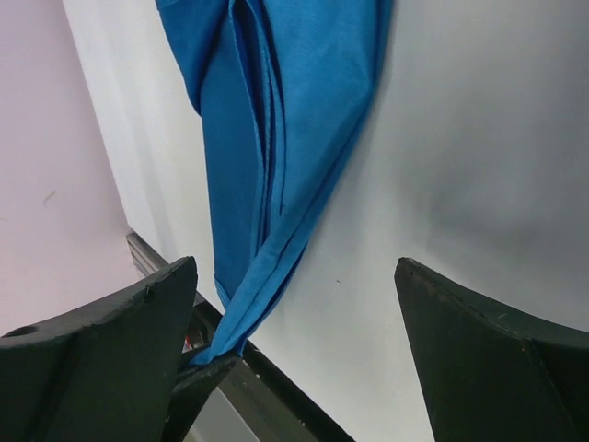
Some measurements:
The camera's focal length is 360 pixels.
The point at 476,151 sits 136 mm from the camera.
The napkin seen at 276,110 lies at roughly 193 mm from the camera.
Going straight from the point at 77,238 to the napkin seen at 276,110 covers 686 mm.
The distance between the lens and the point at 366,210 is 192 mm.
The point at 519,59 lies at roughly 115 mm from the camera.
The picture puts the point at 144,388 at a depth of 97 mm.
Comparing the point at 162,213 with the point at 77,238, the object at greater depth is the point at 77,238.
